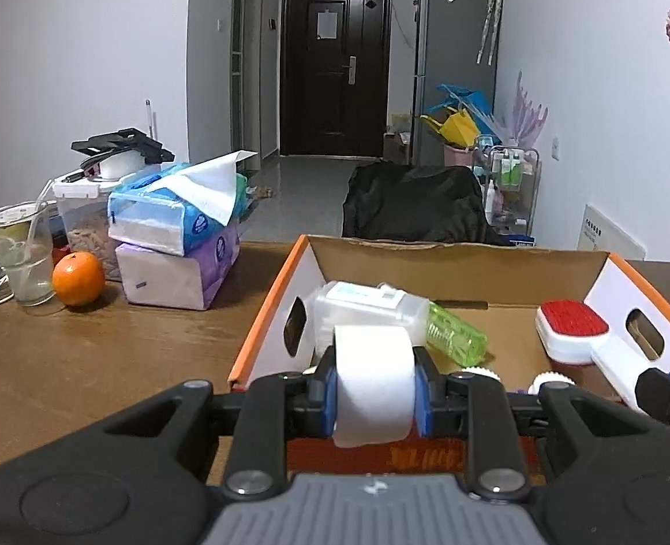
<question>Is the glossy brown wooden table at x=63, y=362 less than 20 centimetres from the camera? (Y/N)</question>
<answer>N</answer>
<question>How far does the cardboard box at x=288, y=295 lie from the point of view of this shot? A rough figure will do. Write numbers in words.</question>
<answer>Thirty-four centimetres</answer>
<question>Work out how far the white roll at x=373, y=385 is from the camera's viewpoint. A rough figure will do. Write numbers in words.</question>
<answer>Thirteen centimetres</answer>
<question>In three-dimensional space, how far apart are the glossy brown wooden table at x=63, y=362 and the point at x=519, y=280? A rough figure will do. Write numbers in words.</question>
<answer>Forty-six centimetres</answer>
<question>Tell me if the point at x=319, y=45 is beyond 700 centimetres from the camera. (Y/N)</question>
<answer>N</answer>
